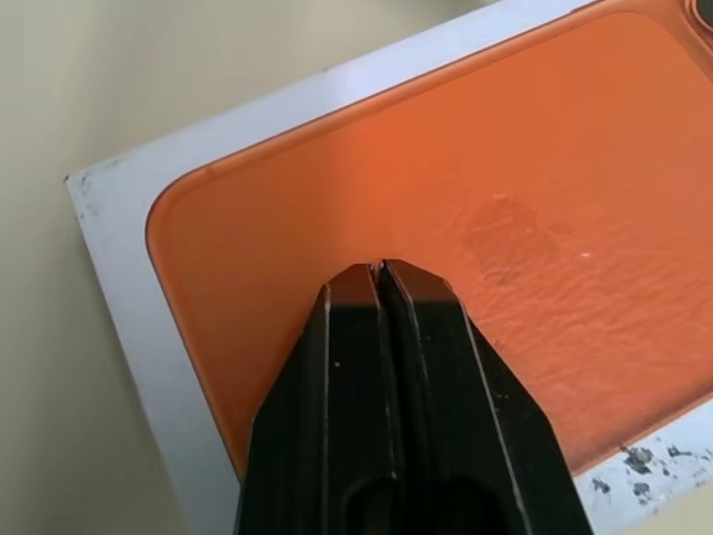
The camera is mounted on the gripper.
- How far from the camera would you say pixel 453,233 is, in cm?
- 10.6cm
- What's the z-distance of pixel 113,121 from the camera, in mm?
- 140mm
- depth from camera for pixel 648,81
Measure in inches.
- 4.6in
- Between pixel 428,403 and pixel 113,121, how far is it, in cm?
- 11.2cm
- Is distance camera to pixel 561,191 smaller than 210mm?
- yes
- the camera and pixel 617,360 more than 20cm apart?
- no
